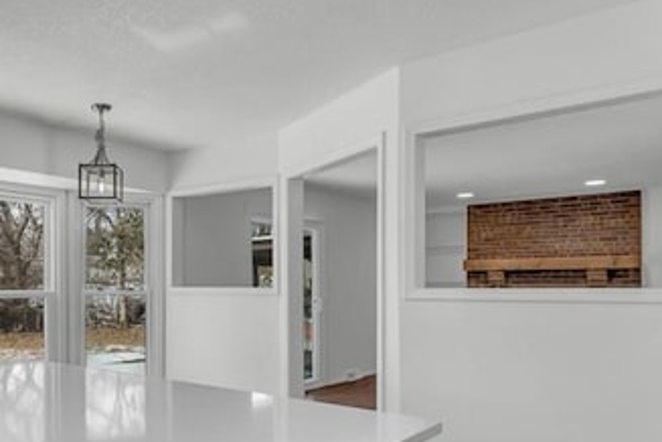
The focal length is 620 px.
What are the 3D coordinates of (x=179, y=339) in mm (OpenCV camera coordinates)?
(-1296, 1008, 5129)

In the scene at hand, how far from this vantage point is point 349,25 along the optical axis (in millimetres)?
2836

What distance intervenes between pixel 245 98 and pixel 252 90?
151 millimetres

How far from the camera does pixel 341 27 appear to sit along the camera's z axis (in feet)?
9.37

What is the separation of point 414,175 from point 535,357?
1.06m

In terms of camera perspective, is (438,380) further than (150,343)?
No

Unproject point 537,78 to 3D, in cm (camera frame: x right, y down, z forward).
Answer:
(89, -61, 291)

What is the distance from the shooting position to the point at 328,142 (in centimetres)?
398

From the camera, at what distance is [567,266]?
7579 millimetres

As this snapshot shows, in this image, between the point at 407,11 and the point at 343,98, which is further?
the point at 343,98

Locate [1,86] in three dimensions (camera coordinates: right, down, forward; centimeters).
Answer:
(-185, -75, 344)

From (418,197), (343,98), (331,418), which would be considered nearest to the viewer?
(331,418)

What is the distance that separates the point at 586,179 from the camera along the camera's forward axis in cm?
668

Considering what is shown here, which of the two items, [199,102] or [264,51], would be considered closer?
[264,51]

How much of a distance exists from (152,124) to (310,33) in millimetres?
1855

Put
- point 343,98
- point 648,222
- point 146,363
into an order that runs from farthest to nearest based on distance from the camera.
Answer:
1. point 648,222
2. point 146,363
3. point 343,98

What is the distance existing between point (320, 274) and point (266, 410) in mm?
5591

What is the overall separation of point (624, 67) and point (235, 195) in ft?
13.7

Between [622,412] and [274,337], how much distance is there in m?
2.53

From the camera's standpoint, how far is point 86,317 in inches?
191

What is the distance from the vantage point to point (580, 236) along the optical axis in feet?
25.5

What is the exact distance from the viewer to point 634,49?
2.69 metres

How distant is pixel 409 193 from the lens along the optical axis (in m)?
3.22
